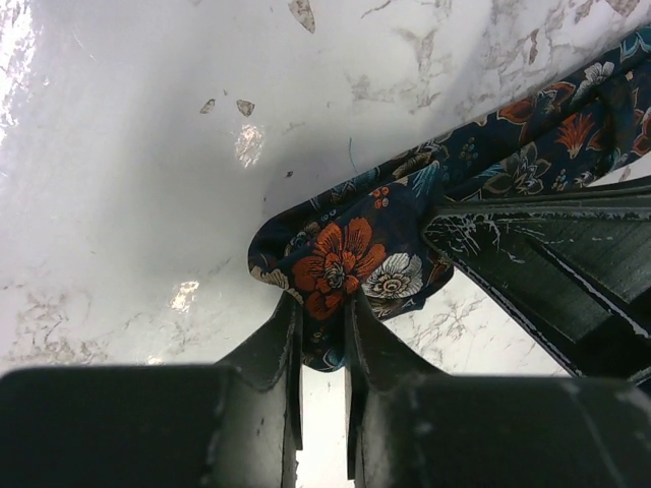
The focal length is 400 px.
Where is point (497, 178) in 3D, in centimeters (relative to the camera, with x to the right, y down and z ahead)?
(7.0, -2.8, 16.6)

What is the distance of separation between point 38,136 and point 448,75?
0.450ft

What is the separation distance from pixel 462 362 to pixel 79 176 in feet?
0.724

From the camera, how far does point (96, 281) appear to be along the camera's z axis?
0.130 meters

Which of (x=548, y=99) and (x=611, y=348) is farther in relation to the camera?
(x=548, y=99)

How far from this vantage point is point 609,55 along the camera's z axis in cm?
17.6

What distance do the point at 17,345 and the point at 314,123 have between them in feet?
0.401

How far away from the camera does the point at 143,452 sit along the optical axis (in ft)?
0.098

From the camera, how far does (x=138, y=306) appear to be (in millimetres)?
140

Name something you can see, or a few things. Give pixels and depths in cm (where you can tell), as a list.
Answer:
- marble table (132, 153): 11.8 cm
- floral tie (351, 254)

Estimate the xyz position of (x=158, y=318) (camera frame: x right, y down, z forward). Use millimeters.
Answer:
(-63, 27, 145)

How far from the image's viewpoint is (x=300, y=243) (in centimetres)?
13.2

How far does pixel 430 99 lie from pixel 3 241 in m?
0.150

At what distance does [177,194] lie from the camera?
12.9 cm

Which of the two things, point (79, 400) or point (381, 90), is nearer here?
point (79, 400)

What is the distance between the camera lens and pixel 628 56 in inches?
6.99

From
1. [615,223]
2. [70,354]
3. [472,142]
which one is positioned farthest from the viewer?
[472,142]

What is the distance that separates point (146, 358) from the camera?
0.150 m
